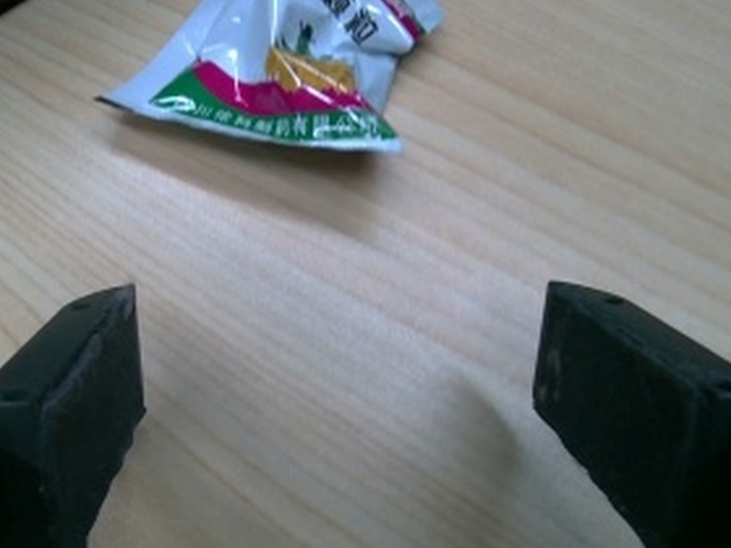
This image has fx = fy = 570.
Question: The spot at (306,189) is further than the spot at (217,361) by how much?
Answer: about 0.9 inches

Question: What is the distance between the camera and the spot at (573,129)?
Answer: about 6.1 inches

Question: Not the pixel distance, the real one: how far is the spot at (181,48) from the spot at (217,361)?
Answer: about 3.3 inches

Question: how far is the spot at (606,296) from the spot at (220,100) in real life
Answer: about 3.7 inches

